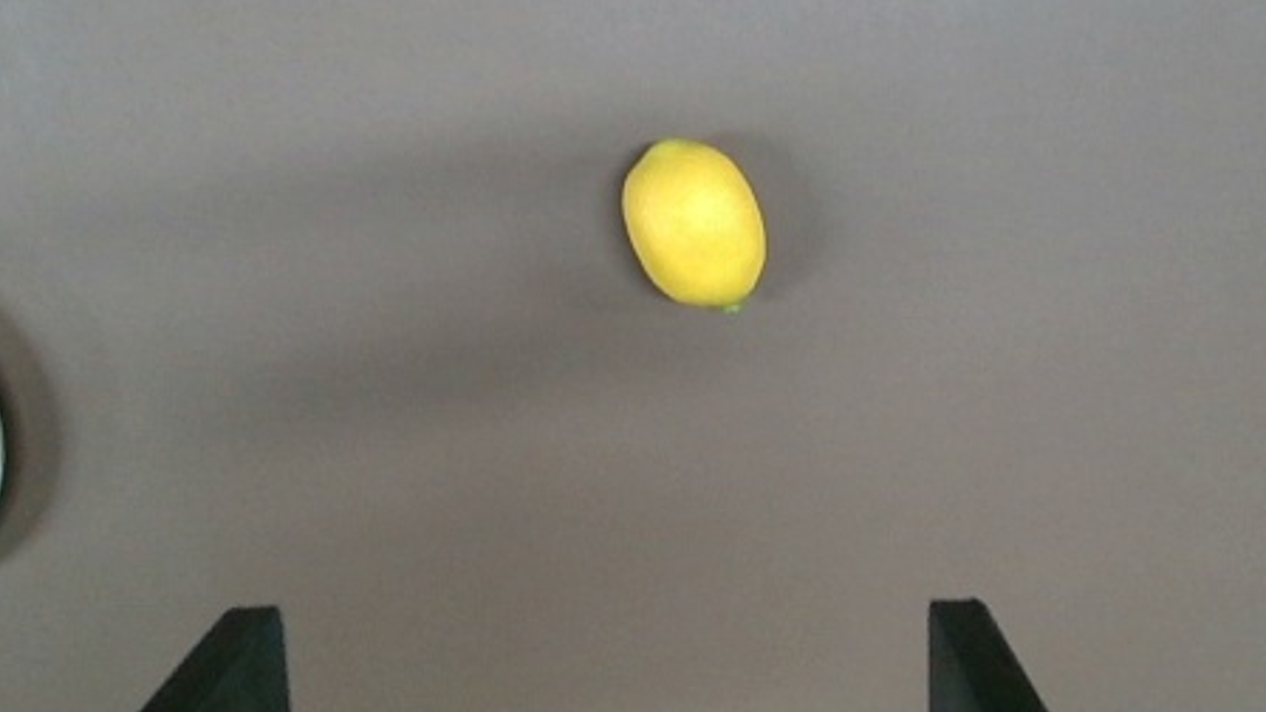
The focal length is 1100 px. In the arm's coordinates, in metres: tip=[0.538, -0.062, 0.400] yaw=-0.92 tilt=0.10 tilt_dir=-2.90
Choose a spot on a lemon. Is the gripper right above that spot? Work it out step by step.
Lemon: pixel (690, 202)
Spot straight below the gripper: (680, 191)
Gap right in the picture ≈ 0.006 m
Gap up in the picture ≈ -0.004 m
Picture right, in the arm's axes = (cos(yaw), sin(yaw)) = (cos(-0.92), sin(-0.92)) = (0.606, -0.796)
Picture up, in the arm's axes = (-sin(yaw), cos(yaw)) = (0.796, 0.606)
Move = gap right × picture right + gap up × picture up = 0.006 × (0.606, -0.796) + (-0.004) × (0.796, 0.606) = (0.000, -0.007) m
New position = tip + move = (0.538, -0.062) + (0.000, -0.007) = (0.538, -0.069) m
Distance to move = √(0.000² + (-0.007)²) = 0.007 m
Lined up (within 0.02 m)? 0.007 < 0.02, so yes
